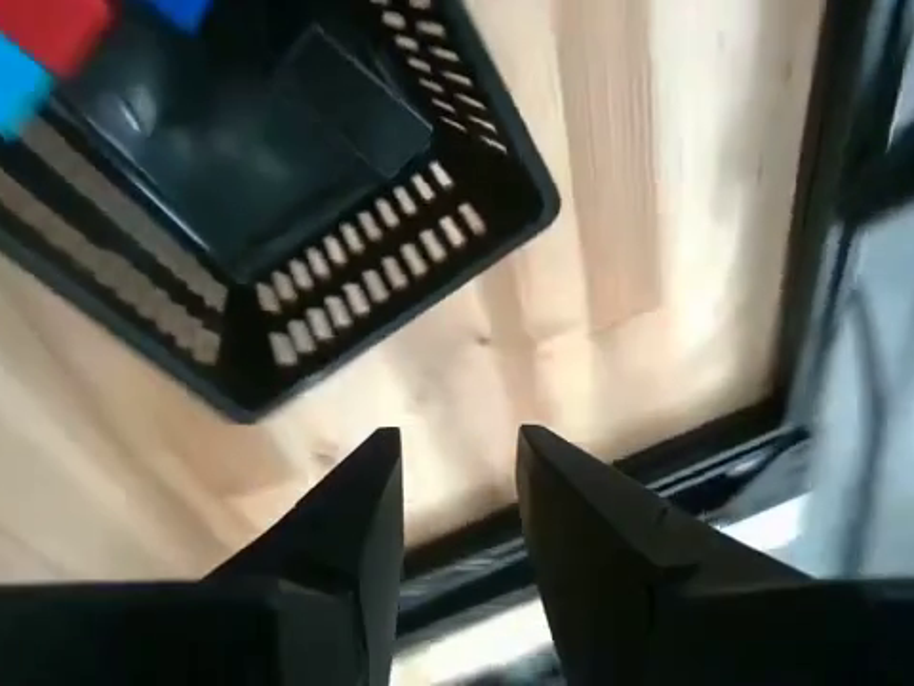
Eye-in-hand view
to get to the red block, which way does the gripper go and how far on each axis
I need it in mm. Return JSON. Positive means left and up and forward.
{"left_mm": 77, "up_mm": 70, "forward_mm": 30}
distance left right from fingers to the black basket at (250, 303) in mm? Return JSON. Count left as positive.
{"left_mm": 65}
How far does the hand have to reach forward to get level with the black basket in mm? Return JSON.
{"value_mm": 101}
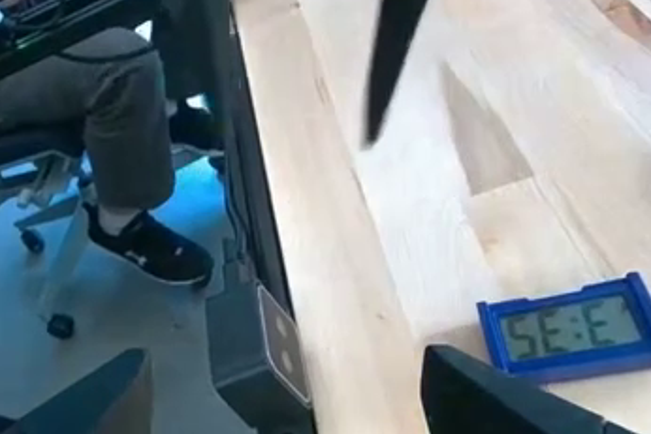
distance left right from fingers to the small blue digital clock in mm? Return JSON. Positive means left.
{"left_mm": -121}
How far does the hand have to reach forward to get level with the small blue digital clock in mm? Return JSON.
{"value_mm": 115}
